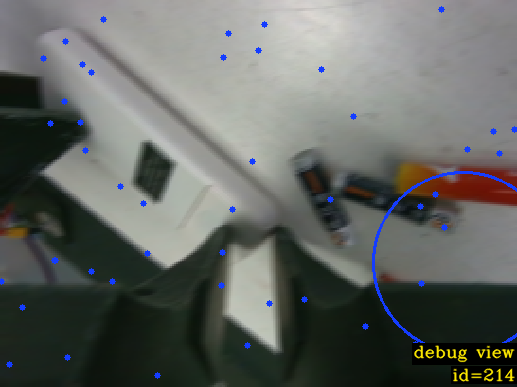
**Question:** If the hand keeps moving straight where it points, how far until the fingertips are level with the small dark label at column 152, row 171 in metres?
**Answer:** approx. 0.021 m

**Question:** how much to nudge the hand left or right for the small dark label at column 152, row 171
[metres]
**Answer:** left: 0.046 m

